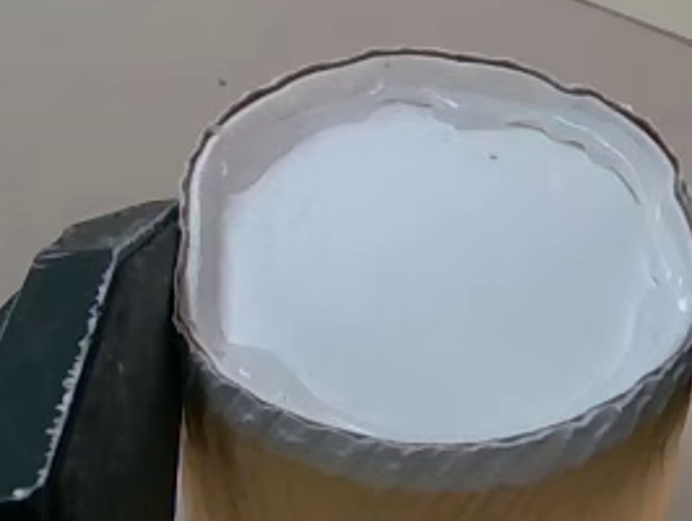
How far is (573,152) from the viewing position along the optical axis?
0.106 m

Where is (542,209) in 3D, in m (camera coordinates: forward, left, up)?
(0.101, -0.020, 0.005)

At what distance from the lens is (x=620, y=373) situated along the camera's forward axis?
85 mm

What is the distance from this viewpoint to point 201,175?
0.345ft

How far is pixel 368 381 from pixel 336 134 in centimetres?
3.3

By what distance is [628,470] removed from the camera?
89 millimetres

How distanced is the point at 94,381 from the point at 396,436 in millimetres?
24

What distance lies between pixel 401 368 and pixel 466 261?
1.5 cm

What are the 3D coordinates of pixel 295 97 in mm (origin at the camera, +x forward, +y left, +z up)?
(110, 5, 18)

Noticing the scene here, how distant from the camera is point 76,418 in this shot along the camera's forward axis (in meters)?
0.066

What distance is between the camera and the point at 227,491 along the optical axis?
0.314ft

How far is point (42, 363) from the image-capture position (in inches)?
2.72

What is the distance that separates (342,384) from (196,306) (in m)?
0.017

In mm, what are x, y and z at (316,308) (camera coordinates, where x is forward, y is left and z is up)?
(92, 2, -4)

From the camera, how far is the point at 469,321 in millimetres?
91

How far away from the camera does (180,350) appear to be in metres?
0.094
